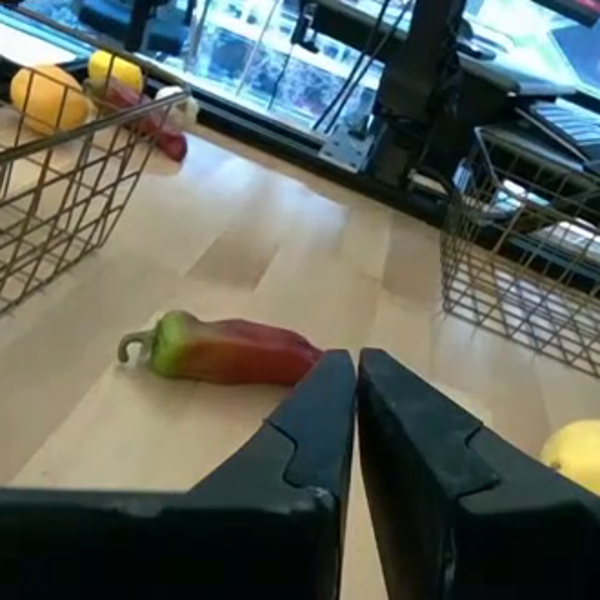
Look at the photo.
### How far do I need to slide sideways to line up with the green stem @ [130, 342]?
9.7cm left

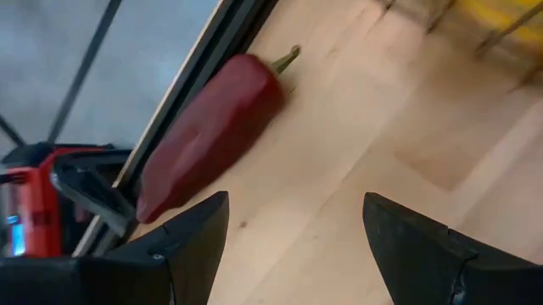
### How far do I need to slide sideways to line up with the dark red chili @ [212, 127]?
4.4cm left

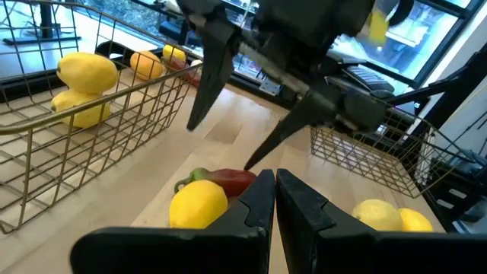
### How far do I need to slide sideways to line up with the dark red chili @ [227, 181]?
3.2cm left

